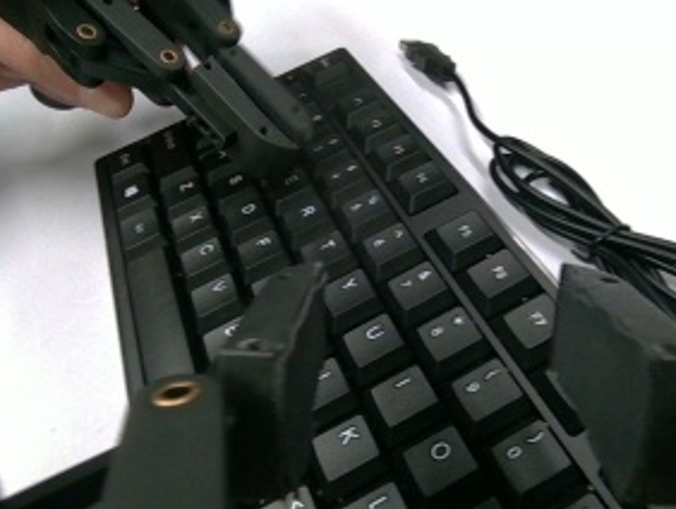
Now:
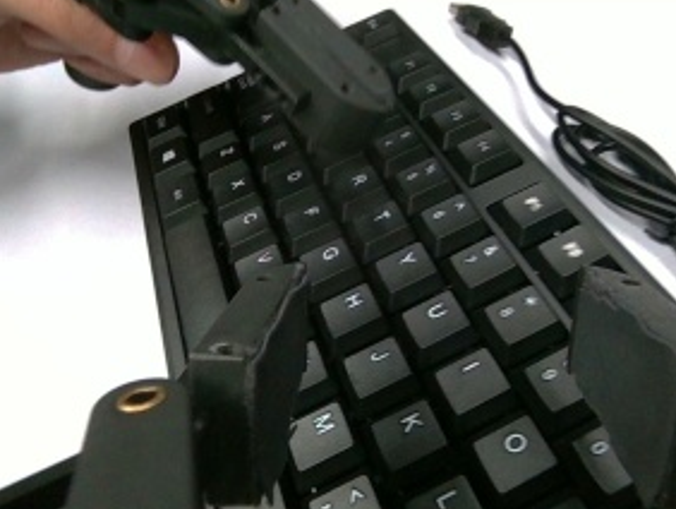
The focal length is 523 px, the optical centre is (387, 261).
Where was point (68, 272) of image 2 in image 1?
[34, 304]
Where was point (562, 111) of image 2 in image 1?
[497, 142]
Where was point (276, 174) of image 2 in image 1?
[232, 207]
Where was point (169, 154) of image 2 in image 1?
[131, 190]
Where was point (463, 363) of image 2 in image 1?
[397, 380]
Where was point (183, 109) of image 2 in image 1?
[146, 145]
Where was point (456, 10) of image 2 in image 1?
[406, 47]
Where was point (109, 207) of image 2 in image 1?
[75, 241]
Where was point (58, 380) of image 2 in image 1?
[24, 409]
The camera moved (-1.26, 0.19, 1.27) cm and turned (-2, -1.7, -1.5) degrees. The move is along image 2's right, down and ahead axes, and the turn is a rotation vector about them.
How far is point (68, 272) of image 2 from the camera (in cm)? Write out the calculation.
Match in image 1: (34, 304)
Lens distortion: small
Without the rotation = (34, 304) rotated by (2, 1.7, 1.5) degrees = (56, 276)
Shift in x = 56 − 68 = -12 px
Pixels from centre = 56 − 387 = -331 px
Depth = (focal length × move right − pixels from centre × move ahead) ÷ shift = (523 × (-1.26) − (-331) × 1.27) ÷ (-12) = (-658.98 − (-420.37)) ÷ (-12) = -238.61 ÷ (-12) = 19.9 cm
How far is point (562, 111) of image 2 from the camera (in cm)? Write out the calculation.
Match in image 1: (497, 142)
Lens distortion: small
Without the rotation = (497, 142) rotated by (2, 1.7, 1.5) degrees = (518, 125)
Shift in x = 518 − 562 = -44 px
Pixels from centre = 518 − 387 = 131 px
Depth = (focal length × move right − pixels from centre × move ahead) ÷ shift = (523 × (-1.26) − 131 × 1.27) ÷ (-44) = (-658.98 − 166.37) ÷ (-44) = -825.35 ÷ (-44) = 18.8 cm
